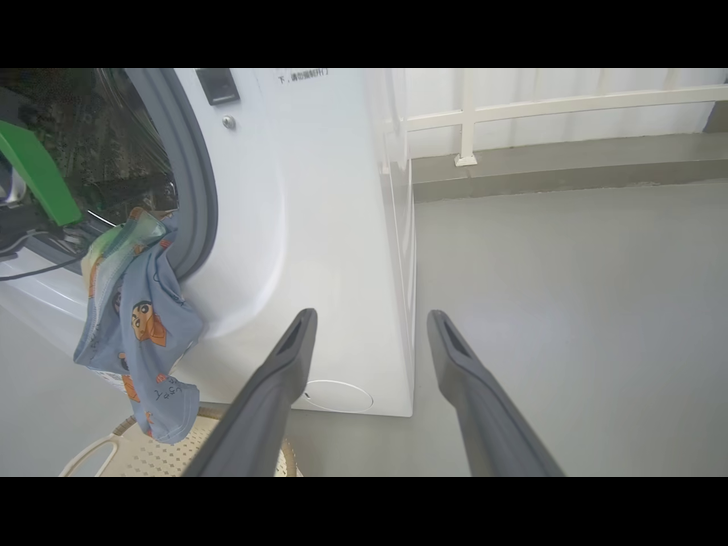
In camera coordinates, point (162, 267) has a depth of 11.1 inches.
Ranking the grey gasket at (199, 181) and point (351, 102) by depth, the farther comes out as the grey gasket at (199, 181).
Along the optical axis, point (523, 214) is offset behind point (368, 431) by 14.1 inches.
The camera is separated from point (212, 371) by 15.9 inches.
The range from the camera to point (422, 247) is 30.4 inches.
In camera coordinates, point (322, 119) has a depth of 6.2 inches.
